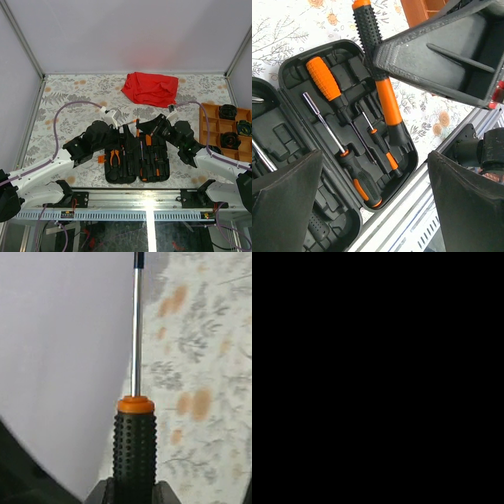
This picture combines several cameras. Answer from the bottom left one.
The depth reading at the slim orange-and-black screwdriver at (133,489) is 13.4 centimeters.
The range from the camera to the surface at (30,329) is 73.8 centimeters.
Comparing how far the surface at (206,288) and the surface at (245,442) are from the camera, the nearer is the surface at (245,442).
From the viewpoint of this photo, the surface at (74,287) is 75.4 centimeters away.
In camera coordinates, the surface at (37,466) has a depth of 23.5 centimeters.
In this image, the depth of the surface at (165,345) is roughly 62.9 centimeters.
